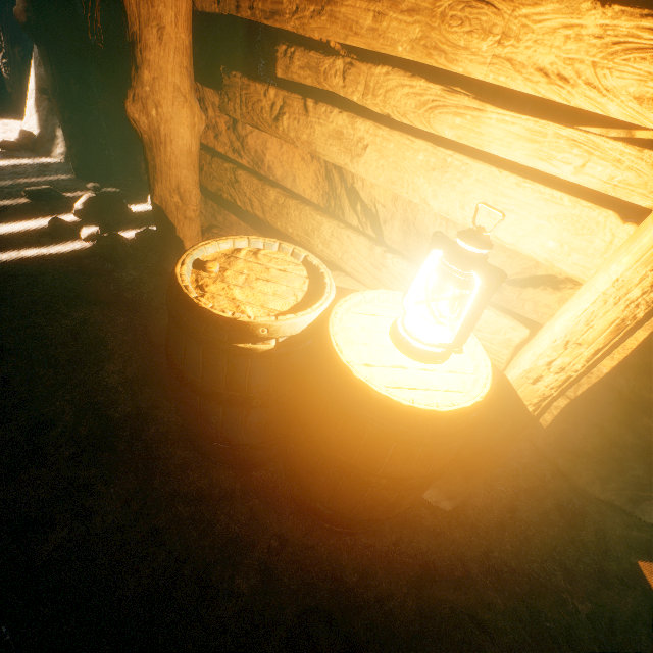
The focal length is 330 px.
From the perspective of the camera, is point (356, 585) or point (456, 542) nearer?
point (356, 585)

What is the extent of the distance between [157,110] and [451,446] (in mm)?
2452

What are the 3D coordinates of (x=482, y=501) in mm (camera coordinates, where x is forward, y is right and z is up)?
(1952, 930, -1046)

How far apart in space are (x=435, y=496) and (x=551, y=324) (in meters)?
1.16

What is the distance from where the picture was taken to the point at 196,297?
3.53 feet

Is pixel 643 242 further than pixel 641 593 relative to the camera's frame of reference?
No

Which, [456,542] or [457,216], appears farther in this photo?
[456,542]

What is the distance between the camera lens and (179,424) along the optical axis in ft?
5.73

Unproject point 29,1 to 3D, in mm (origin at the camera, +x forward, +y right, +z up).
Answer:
(2660, -2423, 2648)

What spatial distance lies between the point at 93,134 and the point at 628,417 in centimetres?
497

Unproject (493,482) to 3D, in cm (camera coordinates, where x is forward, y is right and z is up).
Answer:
(205, 105, -98)

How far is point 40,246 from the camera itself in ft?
8.65

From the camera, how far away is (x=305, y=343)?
116 cm

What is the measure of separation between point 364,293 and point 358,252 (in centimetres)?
60

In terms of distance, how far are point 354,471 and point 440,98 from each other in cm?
147

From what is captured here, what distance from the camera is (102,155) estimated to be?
349 centimetres

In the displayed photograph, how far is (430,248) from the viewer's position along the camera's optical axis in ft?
3.43

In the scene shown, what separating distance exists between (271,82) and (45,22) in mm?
2204

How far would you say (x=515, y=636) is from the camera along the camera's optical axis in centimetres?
146

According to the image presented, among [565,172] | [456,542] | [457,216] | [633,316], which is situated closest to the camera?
[633,316]

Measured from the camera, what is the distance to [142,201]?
140 inches

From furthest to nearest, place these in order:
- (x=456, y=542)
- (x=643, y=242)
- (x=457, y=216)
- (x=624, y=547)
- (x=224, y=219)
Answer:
(x=224, y=219)
(x=624, y=547)
(x=456, y=542)
(x=457, y=216)
(x=643, y=242)

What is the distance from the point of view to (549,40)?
3.46 ft
